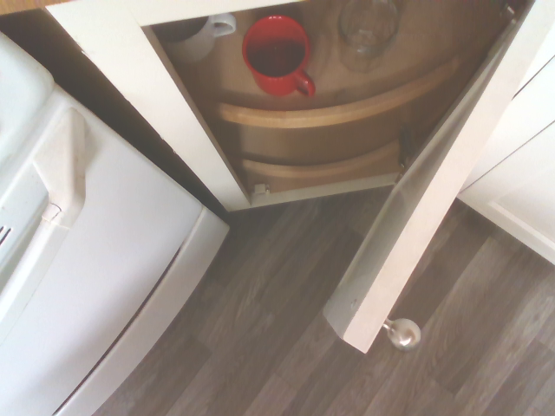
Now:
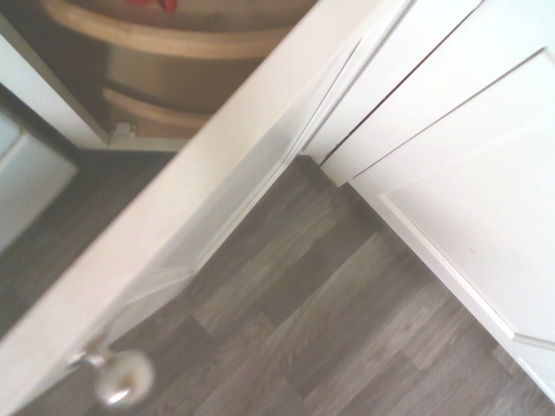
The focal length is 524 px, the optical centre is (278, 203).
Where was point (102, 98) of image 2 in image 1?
[243, 168]
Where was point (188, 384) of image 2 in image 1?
[350, 396]
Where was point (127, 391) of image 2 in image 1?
[410, 339]
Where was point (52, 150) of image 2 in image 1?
[218, 216]
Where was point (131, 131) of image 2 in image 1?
[266, 189]
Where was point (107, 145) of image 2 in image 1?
[250, 204]
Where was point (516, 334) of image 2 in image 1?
out of view
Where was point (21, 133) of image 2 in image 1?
[202, 207]
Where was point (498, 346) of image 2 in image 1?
out of view
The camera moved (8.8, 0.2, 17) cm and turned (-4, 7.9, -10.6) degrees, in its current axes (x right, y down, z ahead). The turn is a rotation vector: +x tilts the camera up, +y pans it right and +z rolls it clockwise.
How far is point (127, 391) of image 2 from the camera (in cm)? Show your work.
Match in image 1: (410, 339)
Lens distortion: small
Without the rotation = (410, 339) rotated by (4, -7.9, 10.6) degrees = (311, 313)
Parallax in x = 311 - 127 = 184 px
Pixels from centre = 311 - 278 = 33 px
Depth = (focal length · move right - pixels from centre · move ahead) / parallax = (524 · 8.8 - 33 · 17) / 184 = (4611.2 - 561) / 184 = 4050.2 / 184 = 22.0 cm
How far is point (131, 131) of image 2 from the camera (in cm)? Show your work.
Match in image 1: (266, 189)
Lens distortion: small
Without the rotation = (266, 189) rotated by (4, -7.9, 10.6) degrees = (199, 143)
Parallax in x = 199 - 131 = 68 px
Pixels from centre = 199 - 278 = -79 px
Depth = (focal length · move right - pixels from centre · move ahead) / parallax = (524 · 8.8 - (-79) · 17) / 68 = (4611.2 - (-1343)) / 68 = 5954.2 / 68 = 87.6 cm
